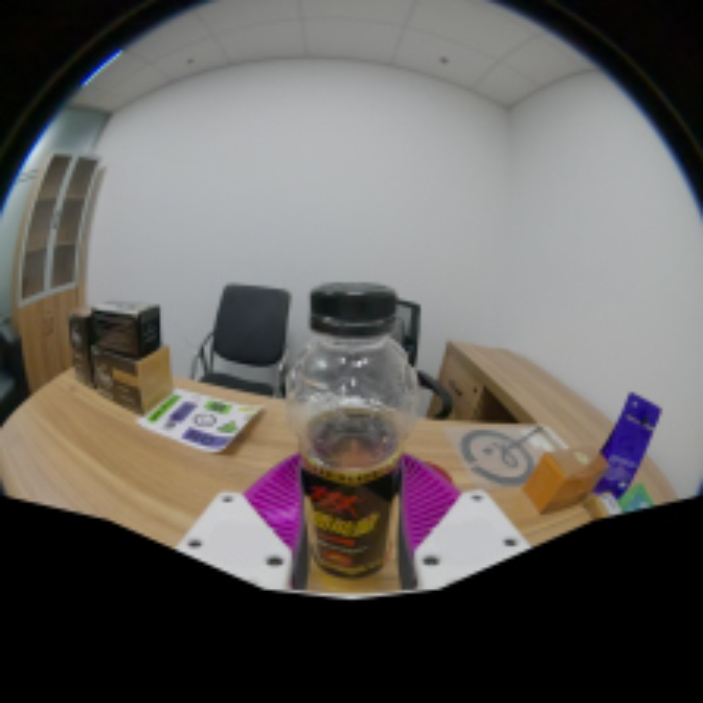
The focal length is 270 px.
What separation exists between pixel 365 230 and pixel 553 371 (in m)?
1.251

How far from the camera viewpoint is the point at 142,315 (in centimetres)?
31.6

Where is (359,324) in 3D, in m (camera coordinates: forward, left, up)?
(0.091, -0.002, 0.008)

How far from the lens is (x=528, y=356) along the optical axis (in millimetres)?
1255

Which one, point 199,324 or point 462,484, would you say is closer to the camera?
point 462,484

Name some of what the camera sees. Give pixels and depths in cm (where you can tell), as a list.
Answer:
- green-and-white printed card (205, 415): 39.7 cm
- clear plastic bottle (353, 425)
- wooden table (95, 466)
- round clear dish (497, 450)
- cardboard box (557, 481): 26.2 cm
- dark box (120, 340): 30.8 cm

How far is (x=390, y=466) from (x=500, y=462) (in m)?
0.412

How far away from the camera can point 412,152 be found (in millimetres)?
1305

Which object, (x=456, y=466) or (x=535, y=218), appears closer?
(x=456, y=466)

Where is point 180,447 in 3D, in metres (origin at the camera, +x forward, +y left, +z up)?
(0.310, 0.242, -0.136)

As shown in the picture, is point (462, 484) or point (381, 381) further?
point (462, 484)

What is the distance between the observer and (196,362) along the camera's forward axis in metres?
1.229

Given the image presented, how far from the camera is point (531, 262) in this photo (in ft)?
4.110

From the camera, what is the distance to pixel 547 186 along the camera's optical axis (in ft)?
3.337

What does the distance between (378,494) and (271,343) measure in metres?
1.264

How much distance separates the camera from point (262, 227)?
140.9 cm

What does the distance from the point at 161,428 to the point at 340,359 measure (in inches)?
15.37

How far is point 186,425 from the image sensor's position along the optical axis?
360 millimetres
